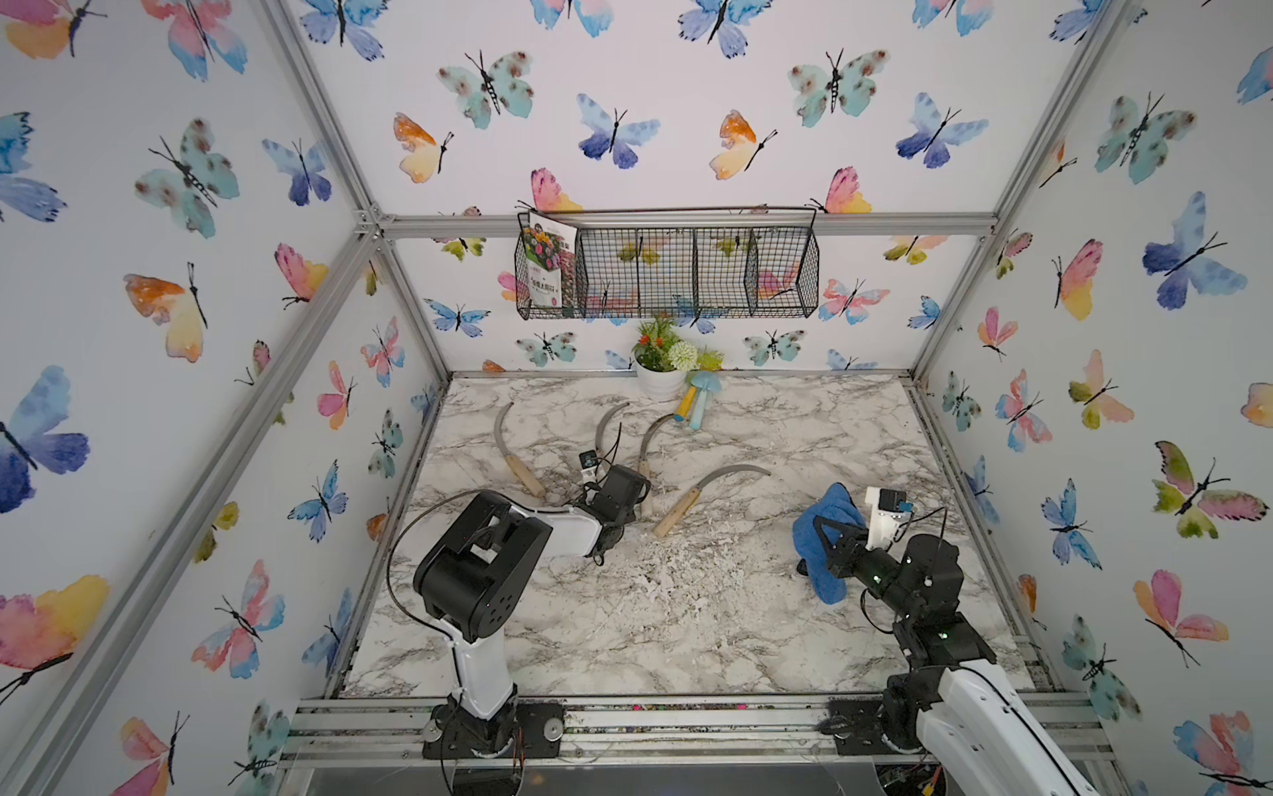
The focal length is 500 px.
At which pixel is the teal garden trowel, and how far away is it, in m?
(706, 380), 1.191 m
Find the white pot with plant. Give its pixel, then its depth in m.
(664, 361), 1.075 m
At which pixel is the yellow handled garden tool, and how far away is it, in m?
(686, 402), 1.152 m
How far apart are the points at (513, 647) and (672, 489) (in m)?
0.41
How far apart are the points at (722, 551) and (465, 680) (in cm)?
50.2
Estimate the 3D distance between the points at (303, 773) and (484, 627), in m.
0.52
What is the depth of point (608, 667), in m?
0.81
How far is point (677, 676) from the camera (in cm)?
80.7
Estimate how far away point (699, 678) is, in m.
0.80
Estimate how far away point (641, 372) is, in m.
1.11
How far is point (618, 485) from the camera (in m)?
0.79
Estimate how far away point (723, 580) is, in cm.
90.6
